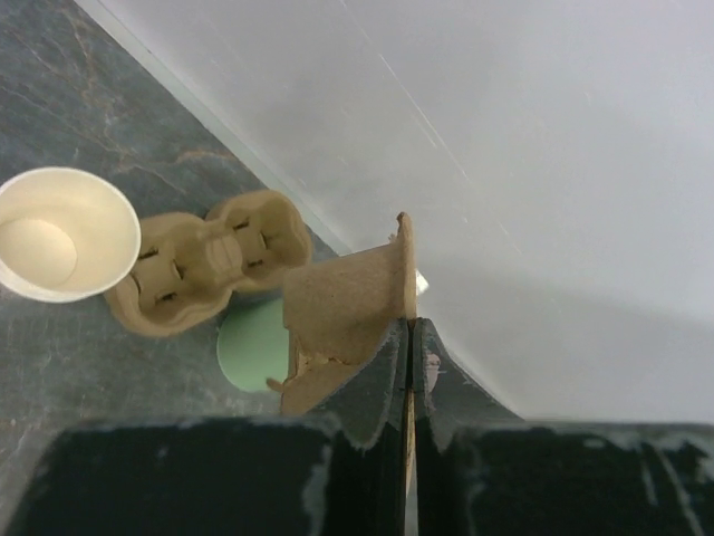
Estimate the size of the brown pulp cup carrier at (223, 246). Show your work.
Actual span ~ 21.5 cm
Edges: (107, 300), (298, 213)
Apparent span = sqrt((298 - 107)**2 + (300 - 213)**2) = 210 px
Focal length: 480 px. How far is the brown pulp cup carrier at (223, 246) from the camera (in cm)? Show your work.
Distance from the camera = focal length * actual span / apparent span = 480 * 21.5 / 210 = 49.1 cm
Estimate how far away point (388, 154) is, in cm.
55.9
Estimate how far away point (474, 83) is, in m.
0.456
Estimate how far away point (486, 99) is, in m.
0.465
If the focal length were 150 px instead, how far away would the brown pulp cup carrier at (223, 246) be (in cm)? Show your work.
Distance from the camera = focal length * actual span / apparent span = 150 * 21.5 / 210 = 15.4 cm
